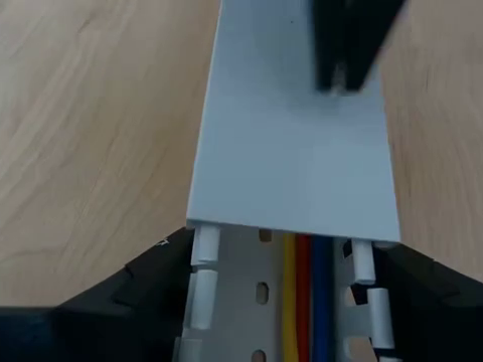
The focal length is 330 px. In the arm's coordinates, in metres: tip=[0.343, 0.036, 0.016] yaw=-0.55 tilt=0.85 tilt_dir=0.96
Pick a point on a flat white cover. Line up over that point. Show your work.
Flat white cover: pixel (295, 151)
Spot straight below the gripper: (266, 240)
Gap right in the picture ≈ 0.003 m
Gap up in the picture ≈ 0.011 m
Picture right, in the arm's axes = (cos(yaw), sin(yaw)) = (cos(-0.55), sin(-0.55)) = (0.853, -0.523)
Picture up, in the arm's axes = (-sin(yaw), cos(yaw)) = (0.523, 0.853)
Move = gap right · picture right + gap up · picture up = 0.003 · (0.853, -0.523) + 0.011 · (0.523, 0.853) = (0.008, 0.008) m
New position = tip + move = (0.343, 0.036) + (0.008, 0.008) = (0.351, 0.044) m
Length of the move = √(0.008² + 0.008²) = 0.011 m
Lined up already (within 0.02 m)? 0.011 < 0.02, so yes
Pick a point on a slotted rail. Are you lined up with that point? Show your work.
Slotted rail: pixel (265, 302)
Spot straight below the gripper: (266, 240)
Gap right in the picture ≈ 0.001 m
Gap up in the picture ≈ -0.017 m
Picture right, in the arm's axes = (cos(yaw), sin(yaw)) = (cos(-0.55), sin(-0.55)) = (0.853, -0.523)
Picture up, in the arm's axes = (-sin(yaw), cos(yaw)) = (0.523, 0.853)
Move = gap right · picture right + gap up · picture up = 0.001 · (0.853, -0.523) + (-0.017) · (0.523, 0.853) = (-0.008, -0.015) m
New position = tip + move = (0.343, 0.036) + (-0.008, -0.015) = (0.335, 0.021) m
Length of the move = √((-0.008)² + (-0.015)²) = 0.017 m
Lined up (within 0.02 m)? 0.017 < 0.02, so yes
